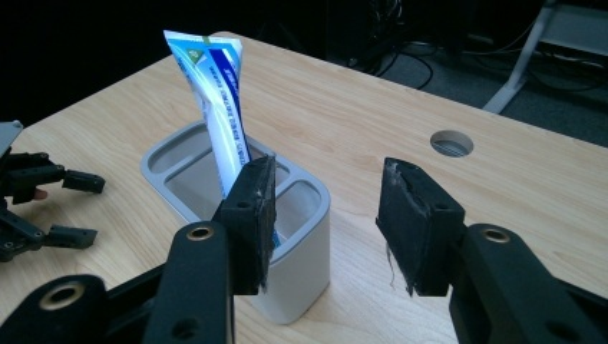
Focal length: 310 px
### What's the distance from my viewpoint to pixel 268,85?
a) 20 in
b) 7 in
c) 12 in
a

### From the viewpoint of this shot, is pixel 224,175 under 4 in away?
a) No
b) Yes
a

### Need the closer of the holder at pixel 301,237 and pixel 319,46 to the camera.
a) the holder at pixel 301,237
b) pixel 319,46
a

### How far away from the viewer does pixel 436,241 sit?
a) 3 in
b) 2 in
a

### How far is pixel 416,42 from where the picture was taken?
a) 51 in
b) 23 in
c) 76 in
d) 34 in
c

